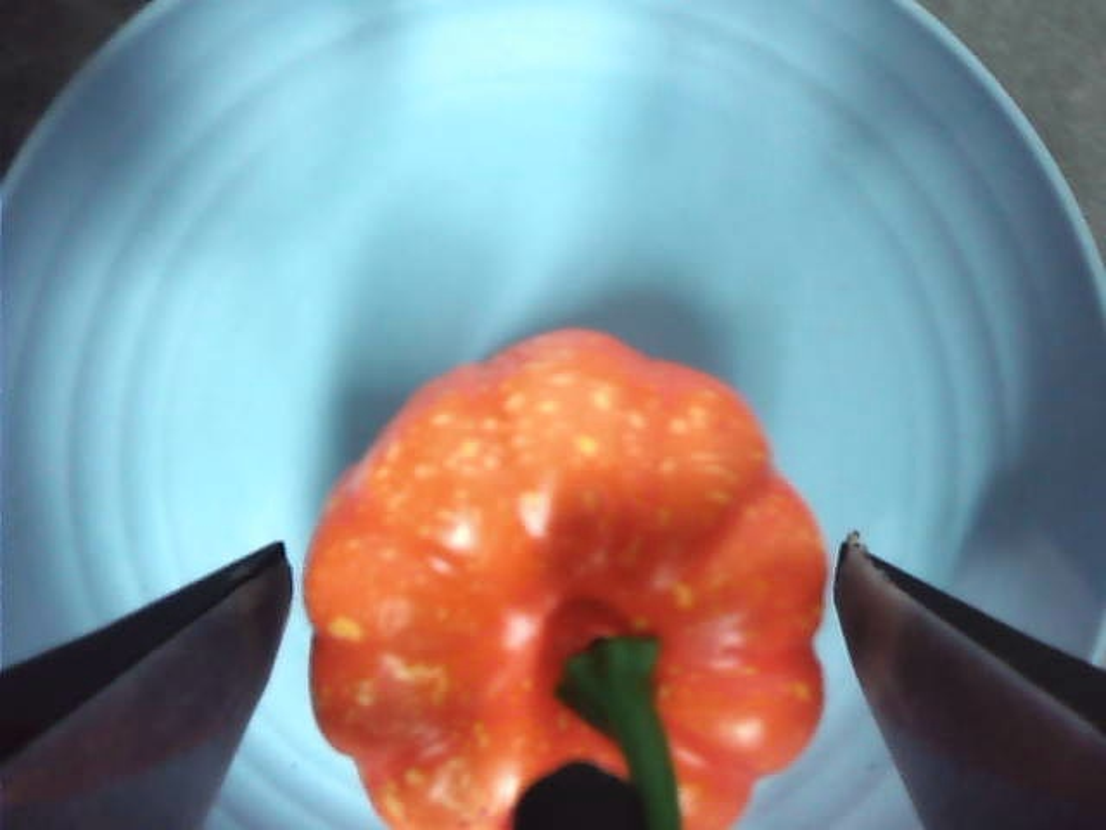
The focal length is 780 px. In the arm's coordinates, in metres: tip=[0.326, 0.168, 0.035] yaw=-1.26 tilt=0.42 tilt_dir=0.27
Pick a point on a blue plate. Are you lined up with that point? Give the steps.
Blue plate: at (286, 208)
Where the gripper would land: (566, 563)
Error right in the image ≈ -0.055 m
Error up in the image ≈ 0.065 m
Image right, in the arm's axes = (cos(yaw), sin(yaw)) = (cos(-1.26), sin(-1.26)) = (0.306, -0.952)
Image up, in the arm's axes = (-sin(yaw), cos(yaw)) = (0.952, 0.306)
Move = error right * image right + error up * image up = -0.055 * (0.306, -0.952) + 0.065 * (0.952, 0.306) = (0.045, 0.072) m
Goal = tip + move = (0.326, 0.168) + (0.045, 0.072) = (0.371, 0.240) m
Length of the move = sqrt(0.045^2 + 0.072^2) = 0.085 m
Lined up (within 0.02 m)? 0.085 >= 0.02, so no
